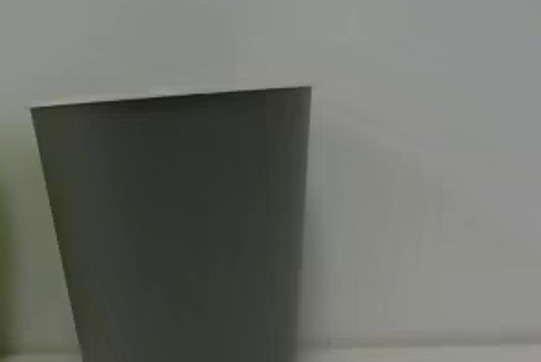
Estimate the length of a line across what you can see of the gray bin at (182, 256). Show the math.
Actual span ≈ 16.2 cm
Edges: (67, 275), (299, 258)
Span in pixels = √((299 − 67)² + (275 − 258)²) = 233 px
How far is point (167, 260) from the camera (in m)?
0.454
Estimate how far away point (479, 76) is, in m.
0.580
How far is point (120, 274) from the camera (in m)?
0.465
